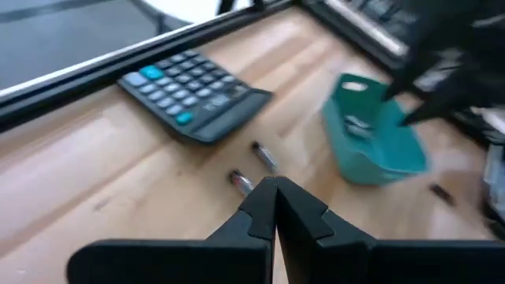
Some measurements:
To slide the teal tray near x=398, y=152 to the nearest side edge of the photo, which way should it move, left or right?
Right.

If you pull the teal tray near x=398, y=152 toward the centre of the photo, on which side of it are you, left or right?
Left.

